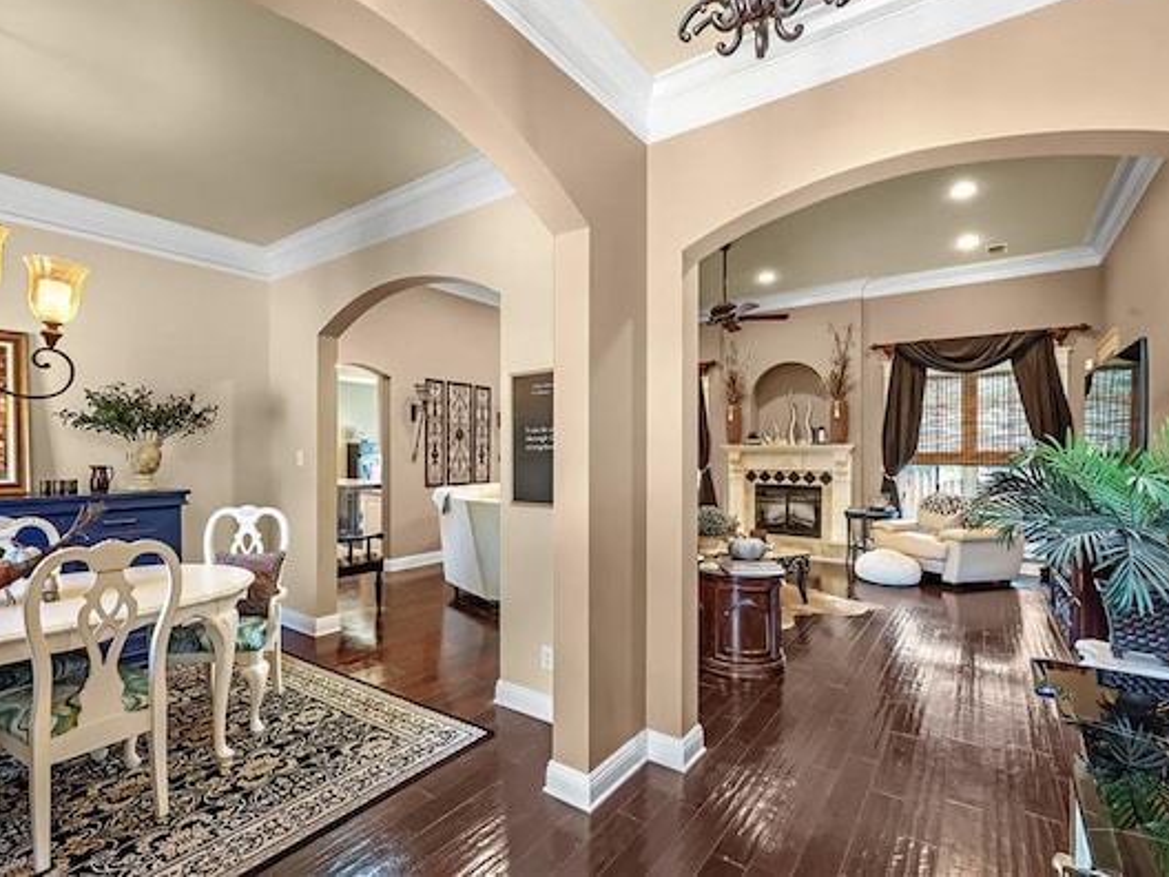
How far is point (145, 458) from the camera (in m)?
4.168
